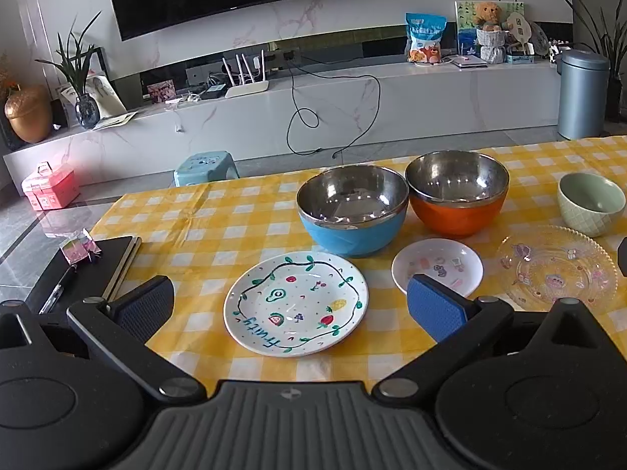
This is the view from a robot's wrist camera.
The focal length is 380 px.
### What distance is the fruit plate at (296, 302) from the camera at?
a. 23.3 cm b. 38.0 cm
b. 38.0 cm

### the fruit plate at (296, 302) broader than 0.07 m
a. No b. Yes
b. Yes

